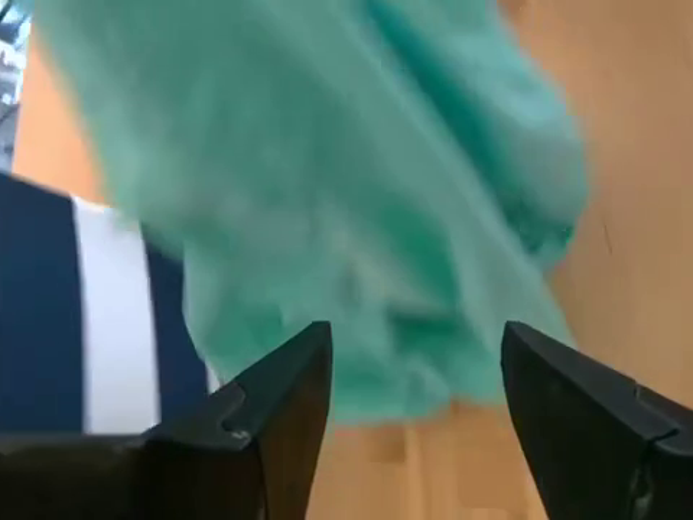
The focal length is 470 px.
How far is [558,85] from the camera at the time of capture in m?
0.344

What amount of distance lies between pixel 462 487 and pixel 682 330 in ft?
0.599

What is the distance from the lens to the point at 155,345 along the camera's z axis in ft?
1.389

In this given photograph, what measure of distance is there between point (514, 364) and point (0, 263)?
0.369 m

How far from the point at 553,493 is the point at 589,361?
24 millimetres

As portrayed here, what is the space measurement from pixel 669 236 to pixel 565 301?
74mm

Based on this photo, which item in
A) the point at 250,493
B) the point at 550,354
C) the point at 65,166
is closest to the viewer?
the point at 250,493

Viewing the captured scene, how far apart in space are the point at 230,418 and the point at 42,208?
0.400 m

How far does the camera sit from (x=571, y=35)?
1.133 ft

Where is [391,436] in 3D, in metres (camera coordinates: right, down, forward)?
(0.037, 0.144, 0.378)

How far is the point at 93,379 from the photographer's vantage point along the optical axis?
0.359 m

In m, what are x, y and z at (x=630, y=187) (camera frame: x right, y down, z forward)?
(0.189, -0.048, 0.303)

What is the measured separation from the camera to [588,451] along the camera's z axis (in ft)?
0.222

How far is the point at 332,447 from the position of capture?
412 millimetres

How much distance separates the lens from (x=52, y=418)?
32.2 centimetres

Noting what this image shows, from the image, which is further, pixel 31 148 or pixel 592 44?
pixel 31 148

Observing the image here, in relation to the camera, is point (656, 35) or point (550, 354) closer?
point (550, 354)

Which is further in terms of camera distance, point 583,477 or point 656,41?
point 656,41

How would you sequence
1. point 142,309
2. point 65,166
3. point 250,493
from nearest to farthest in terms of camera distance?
1. point 250,493
2. point 142,309
3. point 65,166

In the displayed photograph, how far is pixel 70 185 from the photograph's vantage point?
2.781ft

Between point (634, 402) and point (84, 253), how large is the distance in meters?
0.427

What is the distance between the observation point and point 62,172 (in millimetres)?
881

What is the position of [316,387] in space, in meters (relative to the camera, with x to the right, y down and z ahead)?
(-0.005, 0.023, 0.086)
